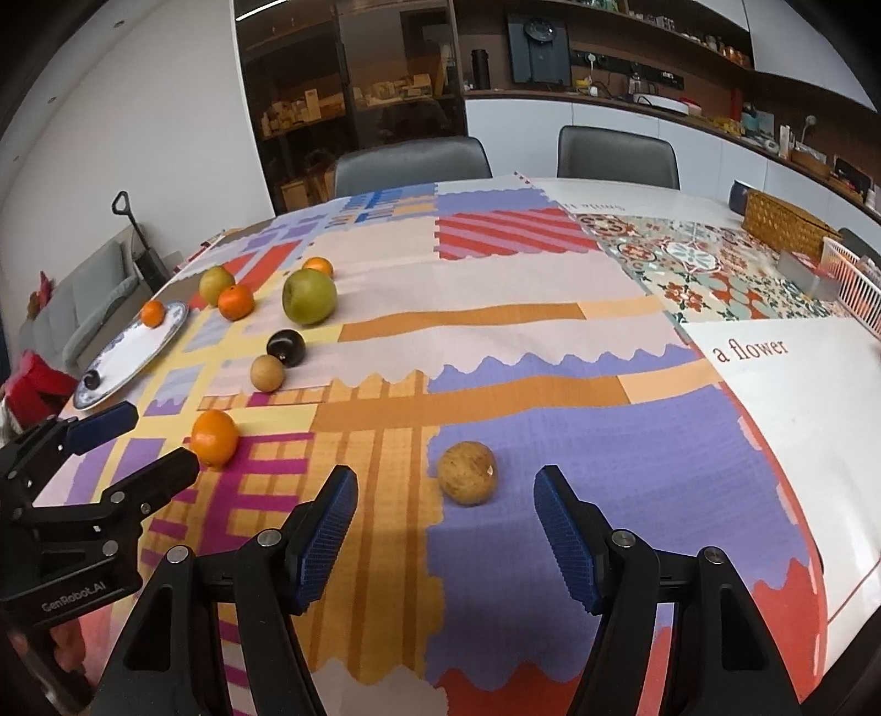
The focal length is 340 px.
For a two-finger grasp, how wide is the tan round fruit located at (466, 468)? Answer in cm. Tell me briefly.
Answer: Maybe 2.7 centimetres.
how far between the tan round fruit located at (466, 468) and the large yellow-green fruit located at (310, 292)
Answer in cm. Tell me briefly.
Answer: roughly 19.3 centimetres
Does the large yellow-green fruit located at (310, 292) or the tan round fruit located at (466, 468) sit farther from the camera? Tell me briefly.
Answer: I'd go with the large yellow-green fruit.
